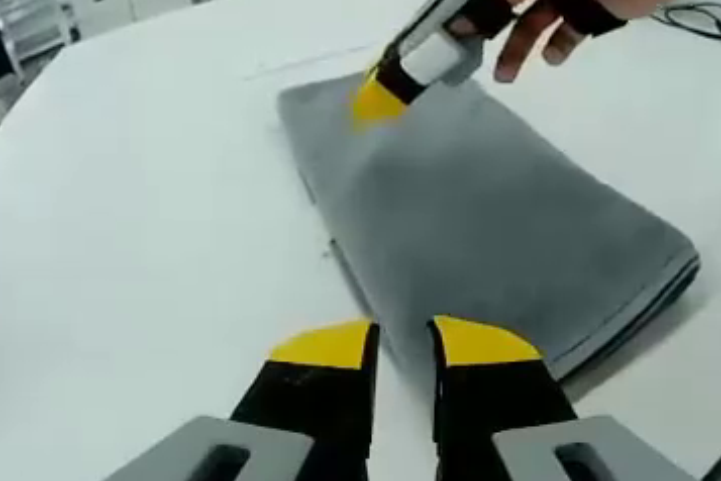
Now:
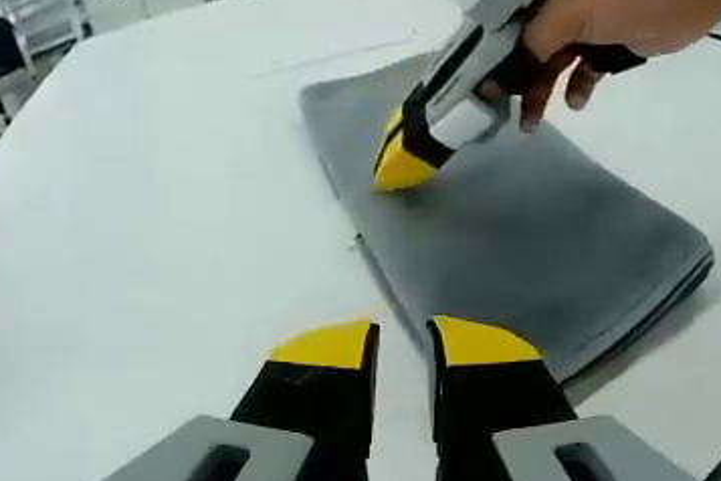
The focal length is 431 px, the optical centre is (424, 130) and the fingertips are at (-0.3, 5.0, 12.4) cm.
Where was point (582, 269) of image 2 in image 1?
[562, 274]
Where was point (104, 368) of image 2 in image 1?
[93, 373]
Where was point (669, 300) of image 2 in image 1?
[654, 305]
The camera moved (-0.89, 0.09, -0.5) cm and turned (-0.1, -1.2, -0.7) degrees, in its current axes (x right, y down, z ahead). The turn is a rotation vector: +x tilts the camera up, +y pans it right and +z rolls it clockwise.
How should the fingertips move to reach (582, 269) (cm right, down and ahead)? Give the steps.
In image 1: (562, 274)
Lens distortion: too large to triangulate
Estimated depth ≈ 22.4 cm
Right of the camera ≈ 9.0 cm
Down from the camera ≈ 7.9 cm
Offset = (right, down, depth) − fingertips = (9.0, 7.9, 22.4) − (-0.3, 5.0, 12.4) = (9.3, 2.9, 10.0) cm
Between the fingers? no
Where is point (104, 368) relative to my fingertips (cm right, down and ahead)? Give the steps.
In image 1: (93, 373)
Lens distortion: too large to triangulate
Estimated depth ≈ 17.1 cm
Right of the camera ≈ -19.0 cm
Down from the camera ≈ 14.1 cm
Offset = (right, down, depth) − fingertips = (-19.0, 14.1, 17.1) − (-0.3, 5.0, 12.4) = (-18.7, 9.1, 4.7) cm
Between the fingers? no
